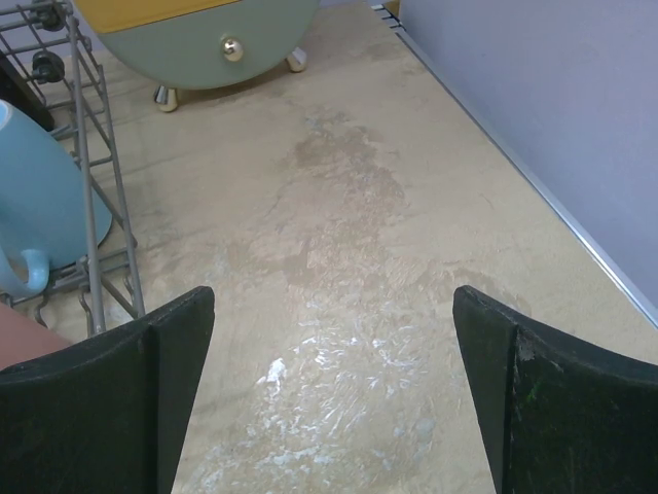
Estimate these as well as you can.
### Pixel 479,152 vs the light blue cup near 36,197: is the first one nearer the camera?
Nope

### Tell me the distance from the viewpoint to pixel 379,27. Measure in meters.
I'd say 0.526 meters.

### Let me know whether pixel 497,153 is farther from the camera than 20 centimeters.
Yep

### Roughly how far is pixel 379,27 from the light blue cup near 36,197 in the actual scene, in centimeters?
About 44.8 centimeters apart.

